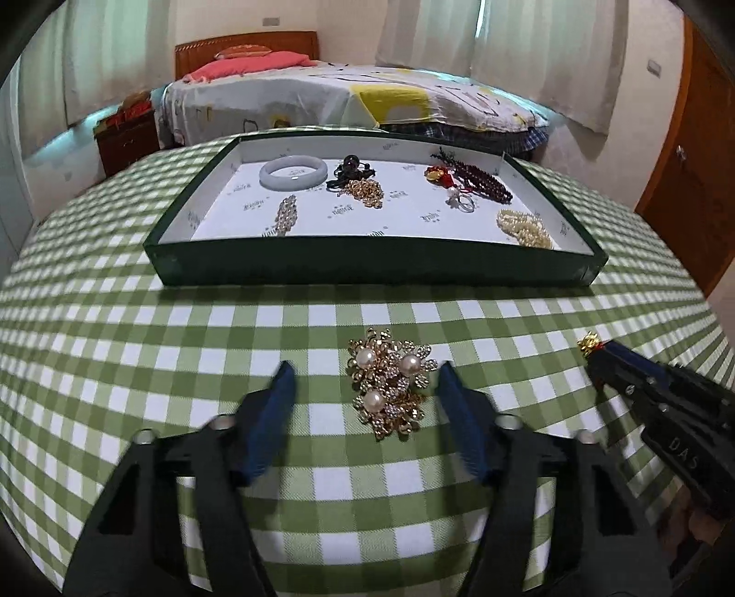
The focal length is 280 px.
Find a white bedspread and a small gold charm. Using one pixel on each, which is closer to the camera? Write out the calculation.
White bedspread: at (343, 96), depth ≈ 42.2 cm
Small gold charm: at (384, 365), depth ≈ 11.9 cm
Compare the depths: 11.9 < 42.2
Closer: small gold charm
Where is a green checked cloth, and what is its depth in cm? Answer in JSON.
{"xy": [402, 521], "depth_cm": 8.5}
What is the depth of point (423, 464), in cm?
10.2
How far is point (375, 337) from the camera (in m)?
0.14
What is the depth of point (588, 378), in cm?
13.2
